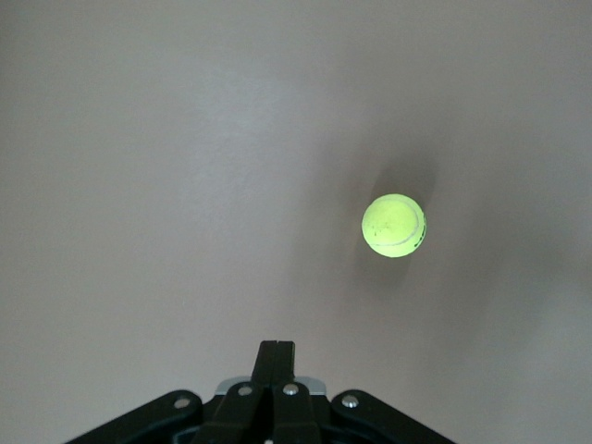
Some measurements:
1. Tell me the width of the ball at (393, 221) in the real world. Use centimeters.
6.4 centimeters or so.
